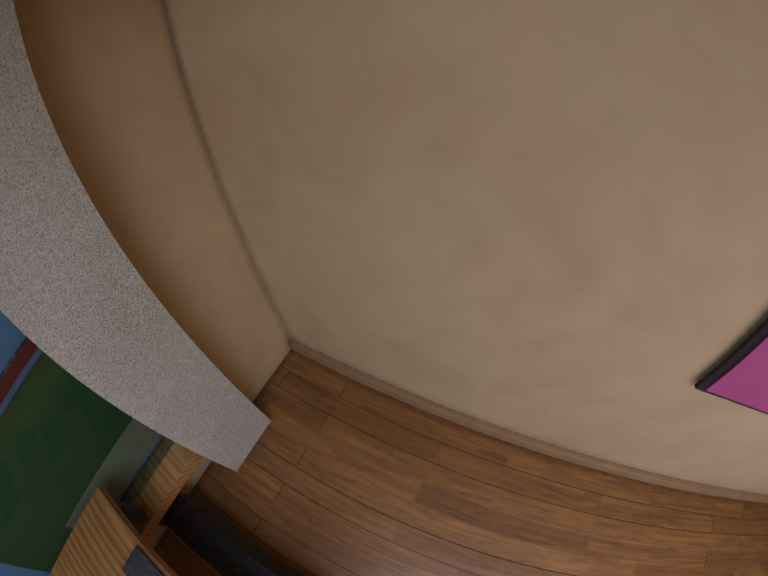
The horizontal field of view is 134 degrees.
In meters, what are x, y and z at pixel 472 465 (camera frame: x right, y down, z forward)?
(0.506, 1.014, 1.638)

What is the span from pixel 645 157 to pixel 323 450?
6.492ft

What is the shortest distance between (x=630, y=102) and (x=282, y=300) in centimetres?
176.8

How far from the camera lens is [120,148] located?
2.579 ft

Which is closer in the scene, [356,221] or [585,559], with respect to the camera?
[356,221]

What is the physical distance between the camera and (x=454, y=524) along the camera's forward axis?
1420mm

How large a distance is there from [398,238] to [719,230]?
917 millimetres

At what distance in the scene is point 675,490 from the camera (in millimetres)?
1245

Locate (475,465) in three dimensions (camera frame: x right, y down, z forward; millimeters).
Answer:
(523, 1015, 1636)

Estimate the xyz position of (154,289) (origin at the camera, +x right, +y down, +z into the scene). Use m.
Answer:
(-0.936, 0.006, 1.111)

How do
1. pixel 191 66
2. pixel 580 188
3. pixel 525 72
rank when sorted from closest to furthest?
pixel 525 72, pixel 580 188, pixel 191 66

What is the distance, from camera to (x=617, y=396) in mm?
1028

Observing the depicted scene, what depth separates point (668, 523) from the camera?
43.97 inches

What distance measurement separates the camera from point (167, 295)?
3.876 feet

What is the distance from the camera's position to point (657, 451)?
3.754 ft

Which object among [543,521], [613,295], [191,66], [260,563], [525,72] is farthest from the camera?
[543,521]

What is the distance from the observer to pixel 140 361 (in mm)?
907

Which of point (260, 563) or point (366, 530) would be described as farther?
point (366, 530)

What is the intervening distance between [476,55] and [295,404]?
79.51 inches

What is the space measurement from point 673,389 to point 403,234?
1.166 meters

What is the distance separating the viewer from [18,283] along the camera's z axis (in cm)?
45.6

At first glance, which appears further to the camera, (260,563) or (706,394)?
(260,563)

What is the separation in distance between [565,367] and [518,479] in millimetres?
939
